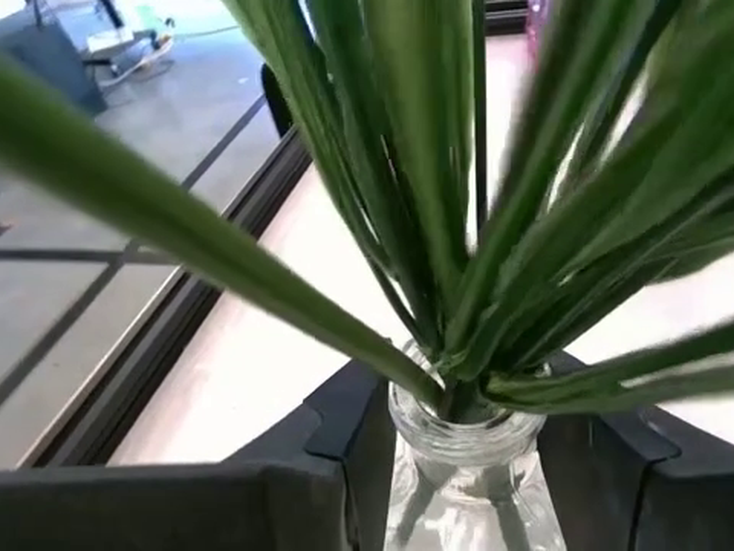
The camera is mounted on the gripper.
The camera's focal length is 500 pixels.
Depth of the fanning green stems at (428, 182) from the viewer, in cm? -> 7 centimetres
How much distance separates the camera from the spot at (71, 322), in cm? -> 174 centimetres
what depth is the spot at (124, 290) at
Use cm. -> 180 centimetres
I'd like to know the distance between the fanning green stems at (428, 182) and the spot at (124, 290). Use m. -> 1.93 metres
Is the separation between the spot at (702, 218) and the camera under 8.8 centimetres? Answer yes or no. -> Yes
